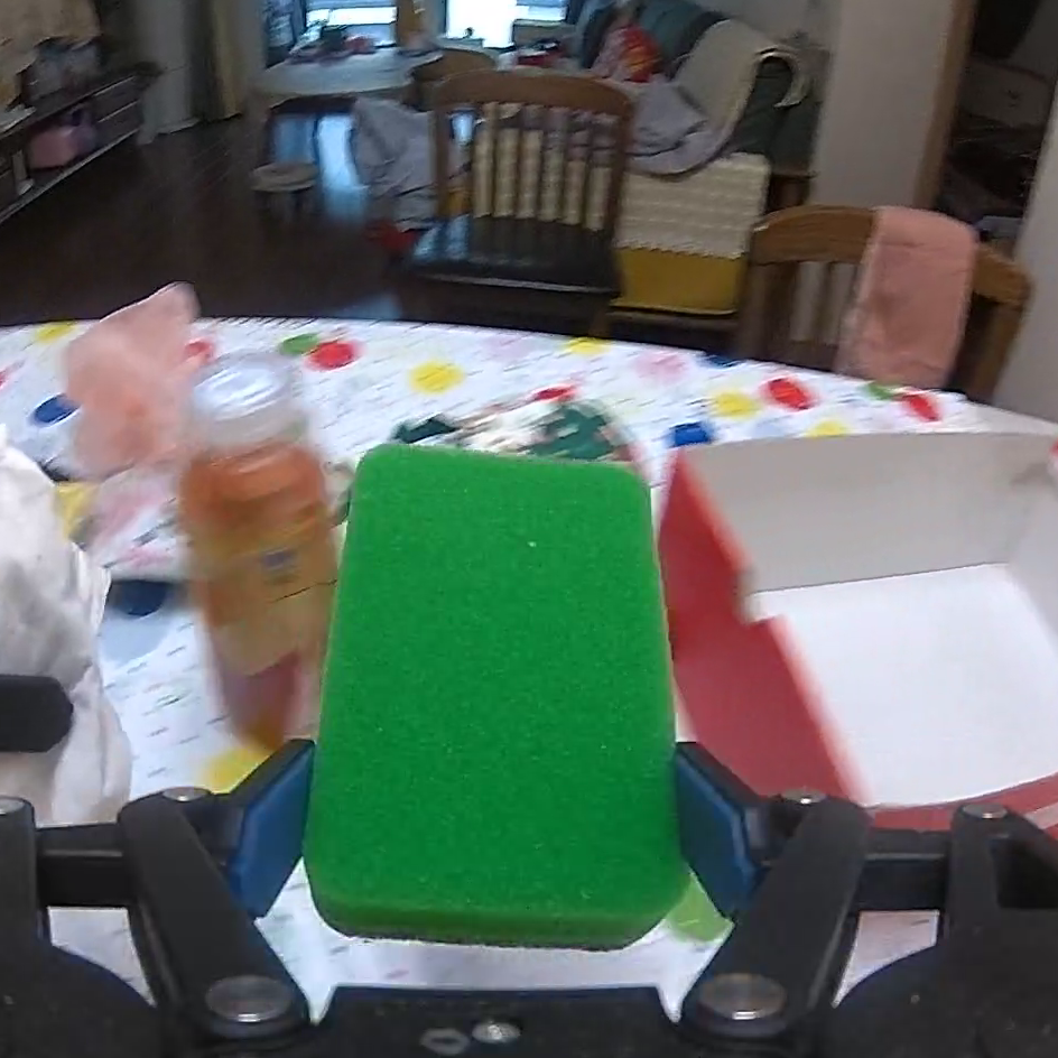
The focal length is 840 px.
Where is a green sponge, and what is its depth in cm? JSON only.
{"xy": [501, 685], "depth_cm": 14.2}
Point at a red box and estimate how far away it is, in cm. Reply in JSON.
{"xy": [753, 662], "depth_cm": 32.6}
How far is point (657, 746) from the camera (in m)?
0.137
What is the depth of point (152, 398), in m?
0.498
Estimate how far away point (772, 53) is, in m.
1.682
